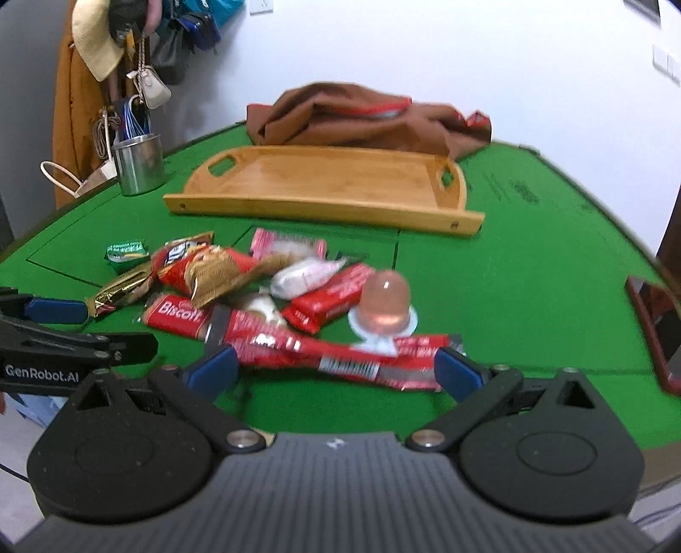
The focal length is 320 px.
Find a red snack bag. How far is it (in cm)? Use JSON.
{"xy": [324, 304], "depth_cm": 21.0}
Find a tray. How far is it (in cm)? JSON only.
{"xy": [301, 183], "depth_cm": 41.9}
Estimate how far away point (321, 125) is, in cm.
50.9
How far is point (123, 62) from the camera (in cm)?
65.9
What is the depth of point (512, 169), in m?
0.589
